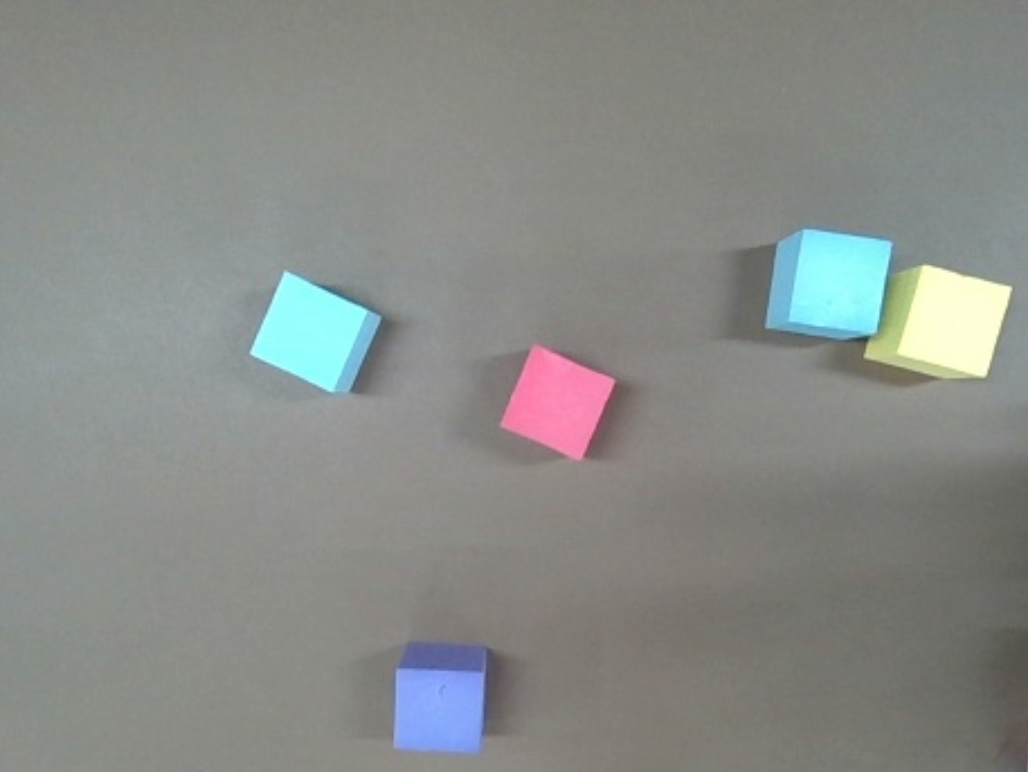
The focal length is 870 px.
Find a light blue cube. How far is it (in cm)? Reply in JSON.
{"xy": [442, 674], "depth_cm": 60.2}
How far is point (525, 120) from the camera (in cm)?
61.2
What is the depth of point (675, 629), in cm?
65.9
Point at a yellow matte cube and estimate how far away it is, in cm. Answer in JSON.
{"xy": [941, 318], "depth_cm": 56.9}
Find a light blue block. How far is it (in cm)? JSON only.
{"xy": [316, 334], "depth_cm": 57.1}
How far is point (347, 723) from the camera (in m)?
0.667
